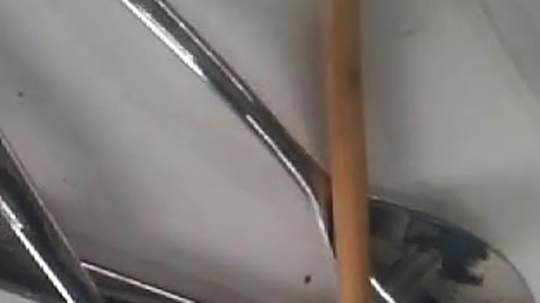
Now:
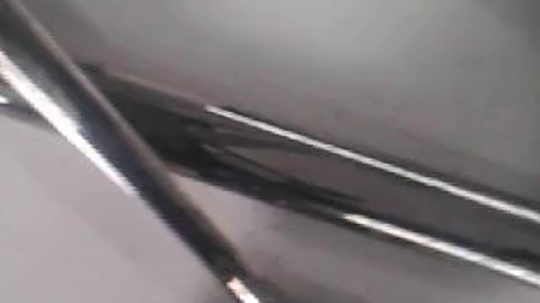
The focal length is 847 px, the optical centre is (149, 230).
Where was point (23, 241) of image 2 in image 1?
out of view
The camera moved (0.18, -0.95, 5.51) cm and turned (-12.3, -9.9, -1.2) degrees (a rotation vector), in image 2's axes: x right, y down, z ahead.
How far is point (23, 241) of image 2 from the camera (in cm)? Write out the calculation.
Same point in image 1: out of view, so can't triangulate
Depth ≈ 10.8 cm
